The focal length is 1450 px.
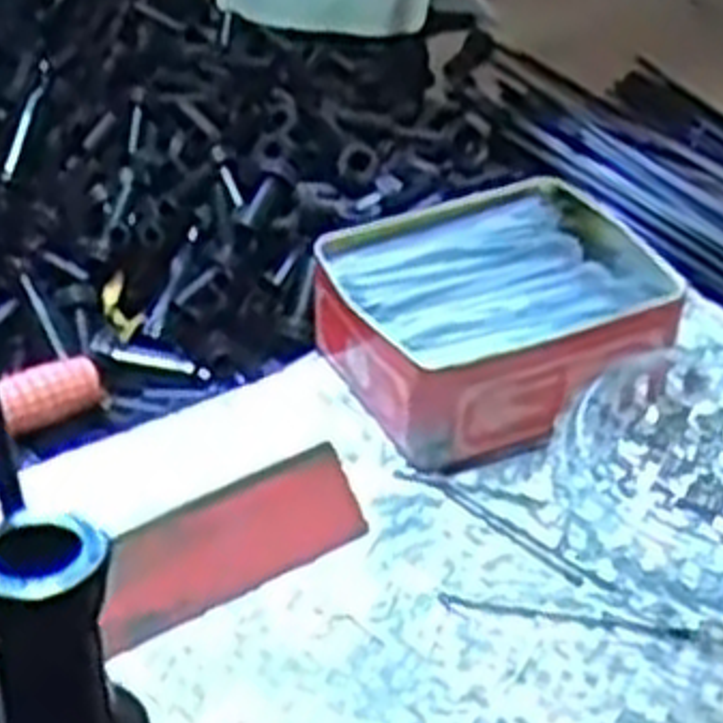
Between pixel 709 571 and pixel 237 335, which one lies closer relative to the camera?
pixel 709 571

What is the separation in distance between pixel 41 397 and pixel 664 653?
0.251m

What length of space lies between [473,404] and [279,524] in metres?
0.087

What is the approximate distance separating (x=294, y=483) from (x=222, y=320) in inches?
5.27

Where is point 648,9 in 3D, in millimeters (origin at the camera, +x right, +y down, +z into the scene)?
(208, -256, 1070)

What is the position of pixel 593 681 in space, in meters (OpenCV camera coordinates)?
(0.074, 0.103, 0.471)

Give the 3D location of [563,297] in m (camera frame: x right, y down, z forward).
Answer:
(0.081, -0.026, 0.595)

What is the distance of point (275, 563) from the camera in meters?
0.509

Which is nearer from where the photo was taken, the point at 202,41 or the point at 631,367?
the point at 631,367

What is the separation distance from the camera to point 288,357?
24.09 inches

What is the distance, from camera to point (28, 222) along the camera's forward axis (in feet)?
2.165

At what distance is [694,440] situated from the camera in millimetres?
551

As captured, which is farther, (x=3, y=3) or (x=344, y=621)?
(x=3, y=3)

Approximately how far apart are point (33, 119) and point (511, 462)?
0.301 m

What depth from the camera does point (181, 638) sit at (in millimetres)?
479

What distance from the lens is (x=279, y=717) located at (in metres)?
0.454

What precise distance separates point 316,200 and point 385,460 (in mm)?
145

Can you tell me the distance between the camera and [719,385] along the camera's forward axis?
22.26 inches

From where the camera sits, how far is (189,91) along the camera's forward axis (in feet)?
2.388

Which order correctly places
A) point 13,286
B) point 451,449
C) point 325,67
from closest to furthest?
point 451,449, point 13,286, point 325,67

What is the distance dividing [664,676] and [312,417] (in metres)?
0.174

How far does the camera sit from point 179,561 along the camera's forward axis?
494 mm

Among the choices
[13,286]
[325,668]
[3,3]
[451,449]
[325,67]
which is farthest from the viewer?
[325,67]
